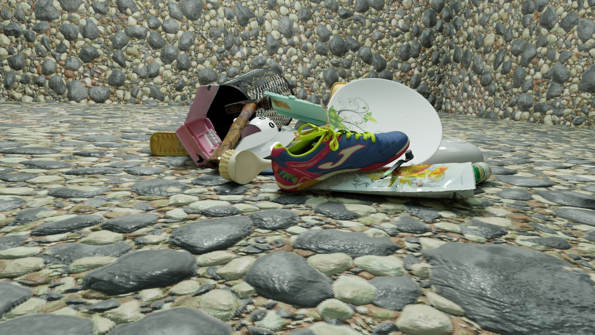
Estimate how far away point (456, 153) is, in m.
0.95
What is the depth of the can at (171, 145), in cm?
99.1
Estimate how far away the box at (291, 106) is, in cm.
107.9
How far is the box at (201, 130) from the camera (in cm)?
94.8
